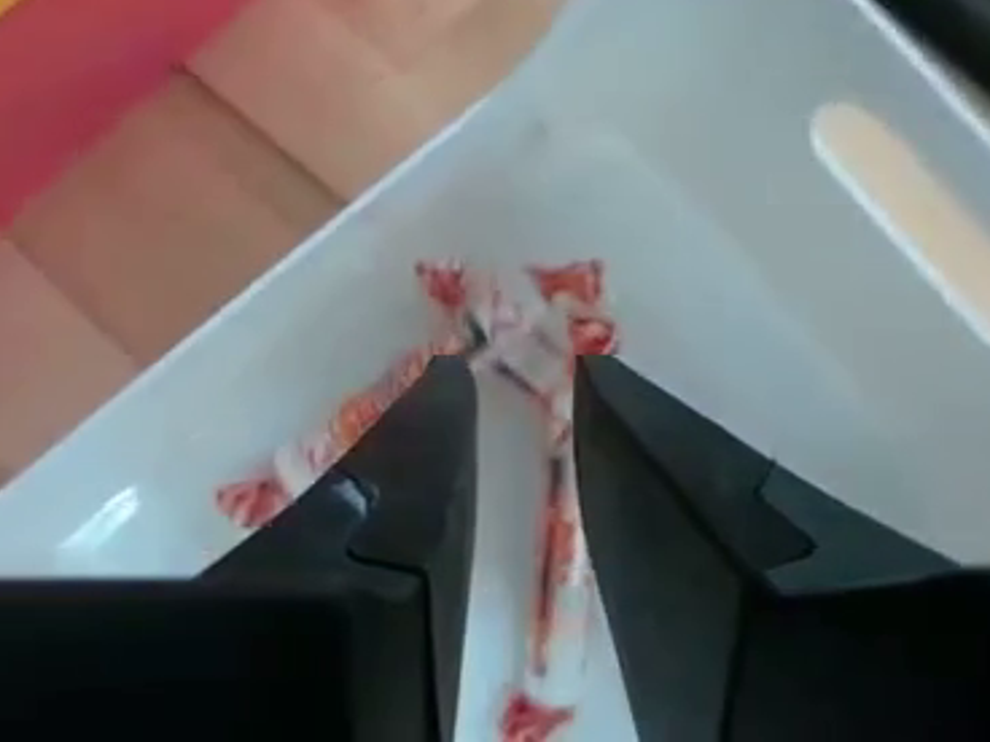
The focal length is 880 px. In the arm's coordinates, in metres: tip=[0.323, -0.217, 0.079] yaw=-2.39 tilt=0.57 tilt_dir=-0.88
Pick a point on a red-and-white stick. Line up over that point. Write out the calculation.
Red-and-white stick: at (547, 541)
Spot straight below the gripper: (500, 418)
Error right in the image ≈ 0.009 m
Error up in the image ≈ -0.024 m
Image right, in the arm's axes = (cos(yaw), sin(yaw)) = (cos(-2.39), sin(-2.39)) = (-0.731, -0.683)
Image up, in the arm's axes = (-sin(yaw), cos(yaw)) = (0.683, -0.731)
Move = error right * image right + error up * image up = 0.009 * (-0.731, -0.683) + (-0.024) * (0.683, -0.731) = (-0.023, 0.011) m
Target = tip + move = (0.323, -0.217) + (-0.023, 0.011) = (0.300, -0.206) m
Distance to move = sqrt((-0.023)^2 + 0.011^2) = 0.025 m
Lined up to begin with (within 0.02 m)? 0.025 >= 0.02, so no
